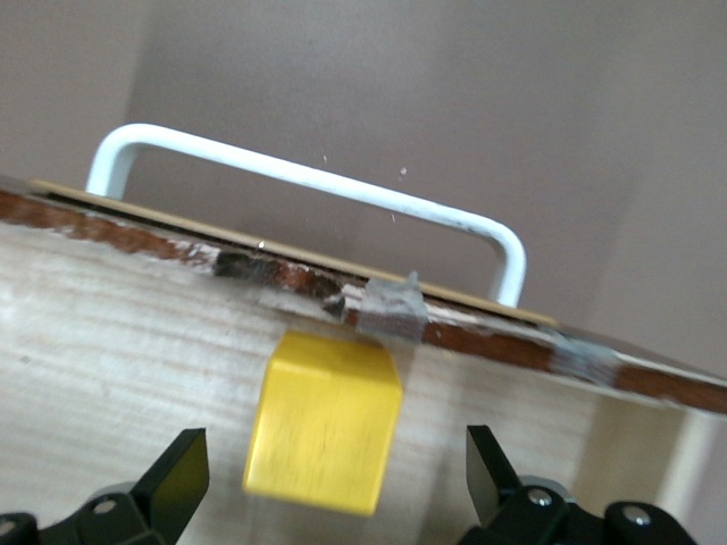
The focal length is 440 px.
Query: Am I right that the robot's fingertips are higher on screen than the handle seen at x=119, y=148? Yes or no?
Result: no
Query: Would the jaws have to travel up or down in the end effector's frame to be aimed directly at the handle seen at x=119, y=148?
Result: up
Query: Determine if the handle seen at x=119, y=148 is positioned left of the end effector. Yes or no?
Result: yes
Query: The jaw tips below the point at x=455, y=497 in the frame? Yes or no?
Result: no
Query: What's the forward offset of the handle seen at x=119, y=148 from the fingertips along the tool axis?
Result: 0.8 centimetres
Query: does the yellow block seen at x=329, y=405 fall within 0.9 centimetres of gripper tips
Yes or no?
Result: no
